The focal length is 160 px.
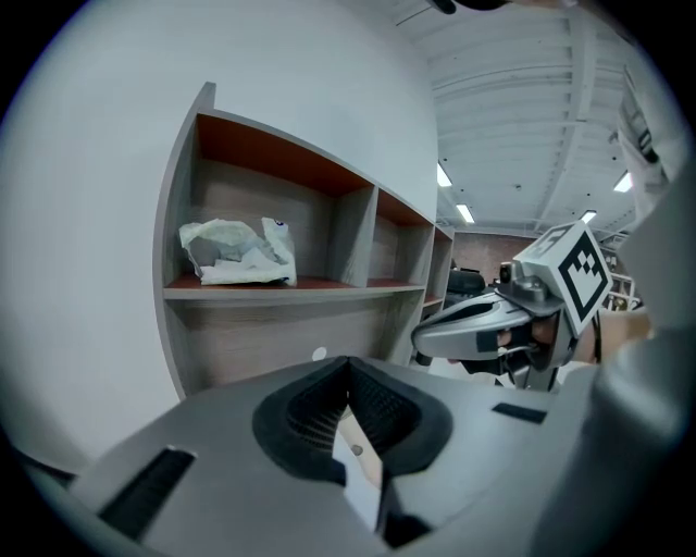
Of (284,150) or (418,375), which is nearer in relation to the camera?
(418,375)

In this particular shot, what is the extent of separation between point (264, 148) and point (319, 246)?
0.779ft

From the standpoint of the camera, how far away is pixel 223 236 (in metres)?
0.167

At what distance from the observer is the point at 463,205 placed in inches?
112.56

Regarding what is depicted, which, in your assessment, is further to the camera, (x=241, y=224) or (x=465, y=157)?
(x=465, y=157)

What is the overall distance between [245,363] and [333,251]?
1.094 ft

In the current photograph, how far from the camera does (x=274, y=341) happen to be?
0.352 meters

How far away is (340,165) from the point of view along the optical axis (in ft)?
0.772

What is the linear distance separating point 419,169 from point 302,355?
87.2 centimetres

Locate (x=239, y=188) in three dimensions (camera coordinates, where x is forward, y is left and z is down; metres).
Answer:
(0.252, 0.202, -0.168)

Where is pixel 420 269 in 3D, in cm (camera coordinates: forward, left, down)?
(53.6, -25.0, -3.1)

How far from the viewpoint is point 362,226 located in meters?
0.318

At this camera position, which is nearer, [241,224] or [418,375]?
[418,375]

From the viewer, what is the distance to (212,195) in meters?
0.224

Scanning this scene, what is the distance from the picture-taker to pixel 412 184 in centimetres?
61.3

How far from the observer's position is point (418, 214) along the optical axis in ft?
1.414

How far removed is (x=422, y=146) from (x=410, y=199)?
349 millimetres

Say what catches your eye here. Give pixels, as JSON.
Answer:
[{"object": "white strip", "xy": [357, 457]}]
